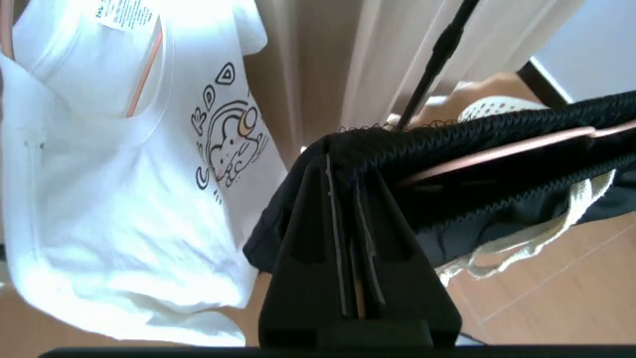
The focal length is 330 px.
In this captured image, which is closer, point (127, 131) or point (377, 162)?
point (377, 162)

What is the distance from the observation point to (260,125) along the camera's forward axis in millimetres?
580

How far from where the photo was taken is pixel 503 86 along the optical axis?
1.485 metres

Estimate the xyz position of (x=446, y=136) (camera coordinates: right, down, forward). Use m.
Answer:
(0.049, -0.016, 0.120)

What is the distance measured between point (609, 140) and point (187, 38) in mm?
351

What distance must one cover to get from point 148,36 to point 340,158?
0.778ft

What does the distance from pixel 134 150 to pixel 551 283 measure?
1449mm

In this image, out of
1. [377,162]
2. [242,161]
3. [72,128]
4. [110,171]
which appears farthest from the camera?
[242,161]

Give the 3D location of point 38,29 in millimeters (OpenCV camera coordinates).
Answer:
(-146, -79, 168)

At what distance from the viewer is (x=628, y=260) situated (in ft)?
3.969

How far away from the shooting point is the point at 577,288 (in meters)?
1.186

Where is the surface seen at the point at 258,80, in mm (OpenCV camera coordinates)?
(-115, -200, 654)

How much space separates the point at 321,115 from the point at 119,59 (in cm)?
83.0

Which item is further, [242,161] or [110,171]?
[242,161]

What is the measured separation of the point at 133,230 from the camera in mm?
255

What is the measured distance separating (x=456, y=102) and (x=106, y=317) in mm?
1522

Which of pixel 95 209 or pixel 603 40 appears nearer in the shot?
pixel 95 209

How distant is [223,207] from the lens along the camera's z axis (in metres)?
0.508

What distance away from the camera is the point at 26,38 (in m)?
0.162

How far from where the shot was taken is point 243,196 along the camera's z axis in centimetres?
67.8

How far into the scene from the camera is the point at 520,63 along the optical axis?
1420 millimetres

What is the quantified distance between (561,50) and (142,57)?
1555 millimetres

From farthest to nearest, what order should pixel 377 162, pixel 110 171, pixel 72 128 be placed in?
pixel 110 171 → pixel 72 128 → pixel 377 162
